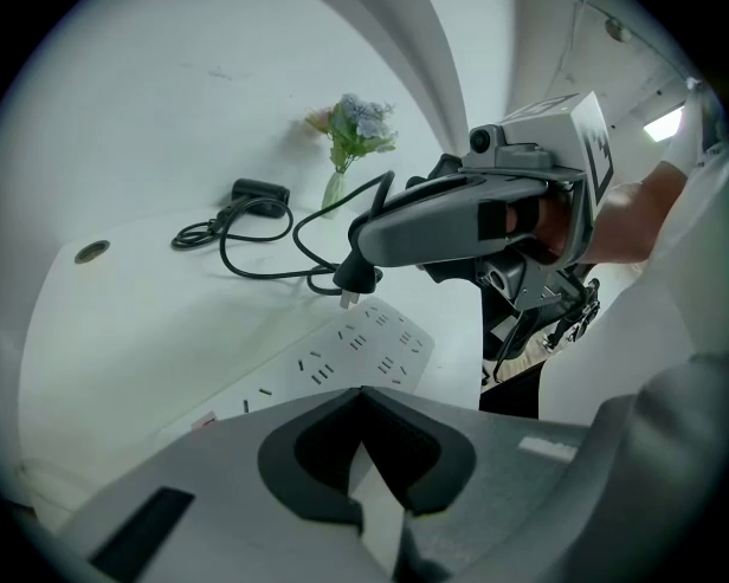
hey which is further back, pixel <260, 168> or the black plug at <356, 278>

pixel <260, 168>

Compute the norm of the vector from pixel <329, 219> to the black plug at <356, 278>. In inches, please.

roughly 17.4 in

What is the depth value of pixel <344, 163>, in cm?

roughly 40.5 cm

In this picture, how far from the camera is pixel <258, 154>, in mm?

roughly 321 mm

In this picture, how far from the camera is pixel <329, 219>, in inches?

roughly 19.0 in

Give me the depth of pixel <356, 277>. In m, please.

roughly 0.099 m

